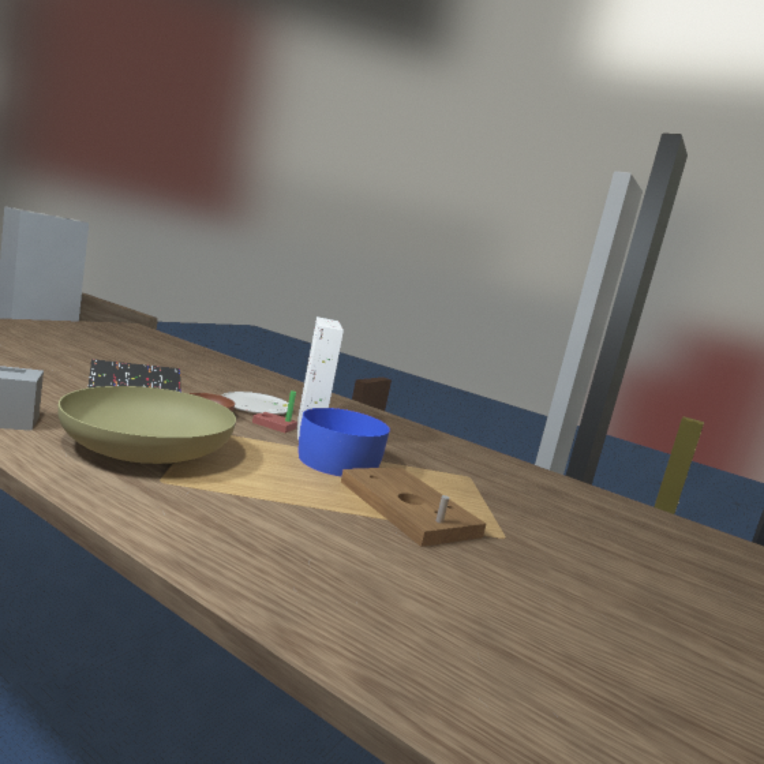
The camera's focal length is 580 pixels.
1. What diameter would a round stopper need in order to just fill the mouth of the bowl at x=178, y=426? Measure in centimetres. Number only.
23.3
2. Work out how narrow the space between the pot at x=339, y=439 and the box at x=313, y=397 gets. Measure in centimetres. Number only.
1.4
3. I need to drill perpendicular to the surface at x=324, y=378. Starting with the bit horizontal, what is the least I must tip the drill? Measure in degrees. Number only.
0
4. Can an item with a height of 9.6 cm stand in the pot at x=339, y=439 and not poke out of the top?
no
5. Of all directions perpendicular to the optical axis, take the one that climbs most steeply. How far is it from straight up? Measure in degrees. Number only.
11
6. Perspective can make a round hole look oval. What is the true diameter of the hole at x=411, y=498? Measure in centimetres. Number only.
3.8
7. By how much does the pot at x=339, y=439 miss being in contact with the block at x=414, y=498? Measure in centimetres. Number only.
0.8
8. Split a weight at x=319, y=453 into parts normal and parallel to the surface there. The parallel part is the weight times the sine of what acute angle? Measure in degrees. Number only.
85
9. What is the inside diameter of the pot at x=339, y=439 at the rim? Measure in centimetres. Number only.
14.1
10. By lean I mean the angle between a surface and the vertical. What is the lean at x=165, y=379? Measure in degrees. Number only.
63
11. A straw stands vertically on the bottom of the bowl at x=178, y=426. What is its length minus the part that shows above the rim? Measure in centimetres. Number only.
5.8
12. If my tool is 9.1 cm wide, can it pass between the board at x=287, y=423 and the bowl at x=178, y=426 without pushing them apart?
yes
